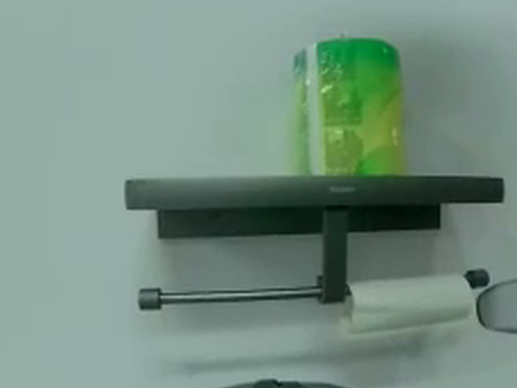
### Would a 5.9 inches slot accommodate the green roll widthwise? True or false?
true

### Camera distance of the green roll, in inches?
8.9

